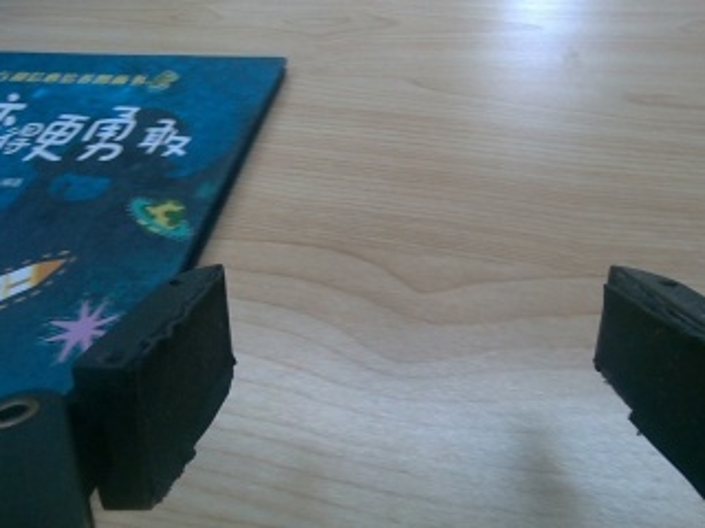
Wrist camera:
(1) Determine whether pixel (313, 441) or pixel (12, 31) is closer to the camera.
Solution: pixel (313, 441)
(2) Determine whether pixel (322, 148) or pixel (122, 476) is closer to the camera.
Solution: pixel (122, 476)
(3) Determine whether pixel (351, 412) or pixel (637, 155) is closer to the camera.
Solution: pixel (351, 412)
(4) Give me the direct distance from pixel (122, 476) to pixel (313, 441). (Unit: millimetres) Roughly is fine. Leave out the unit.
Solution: 73
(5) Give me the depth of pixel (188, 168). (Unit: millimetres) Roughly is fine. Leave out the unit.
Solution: 188
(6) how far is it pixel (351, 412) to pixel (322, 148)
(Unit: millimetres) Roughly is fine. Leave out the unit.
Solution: 111
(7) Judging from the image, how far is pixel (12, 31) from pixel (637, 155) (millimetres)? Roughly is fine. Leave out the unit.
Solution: 344
